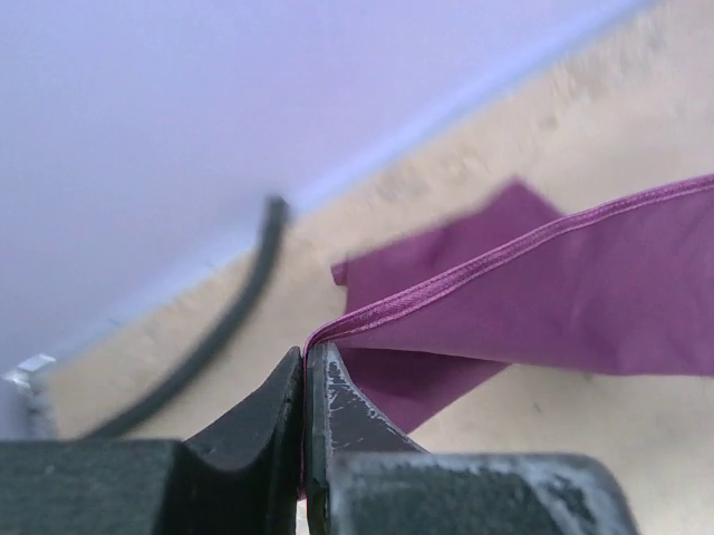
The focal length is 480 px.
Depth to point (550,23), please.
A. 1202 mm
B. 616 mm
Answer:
B
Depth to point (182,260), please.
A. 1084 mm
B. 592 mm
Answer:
B
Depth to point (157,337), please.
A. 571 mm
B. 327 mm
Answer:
A
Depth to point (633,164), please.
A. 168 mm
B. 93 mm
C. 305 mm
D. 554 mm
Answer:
D
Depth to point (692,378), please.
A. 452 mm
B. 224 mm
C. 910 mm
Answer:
A
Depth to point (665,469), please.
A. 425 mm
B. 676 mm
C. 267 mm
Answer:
A
